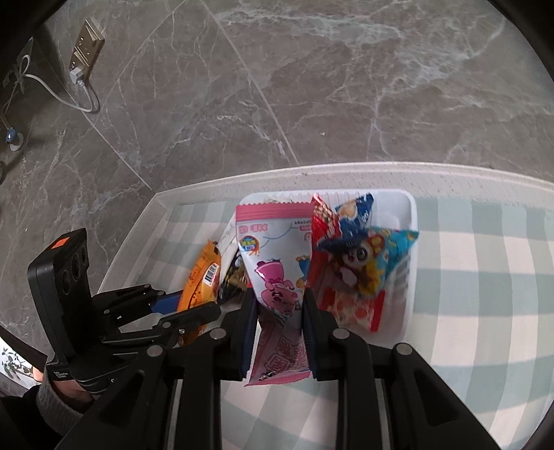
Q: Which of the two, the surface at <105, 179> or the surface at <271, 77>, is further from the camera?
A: the surface at <105, 179>
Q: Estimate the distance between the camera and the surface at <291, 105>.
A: 222 millimetres
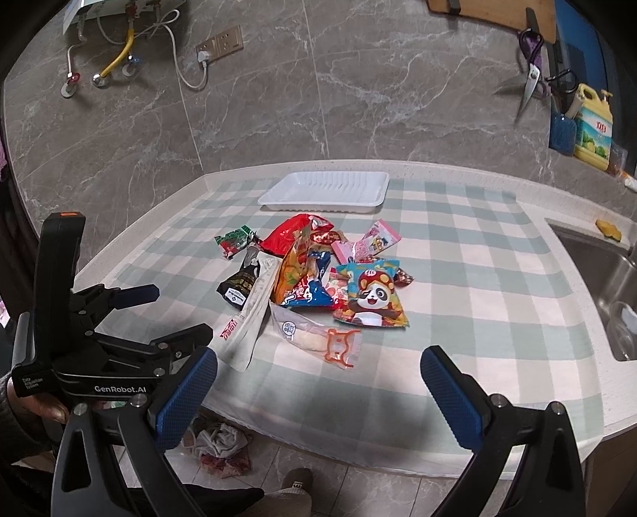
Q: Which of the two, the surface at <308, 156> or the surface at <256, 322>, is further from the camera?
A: the surface at <308, 156>
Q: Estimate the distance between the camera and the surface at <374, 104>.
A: 543 millimetres
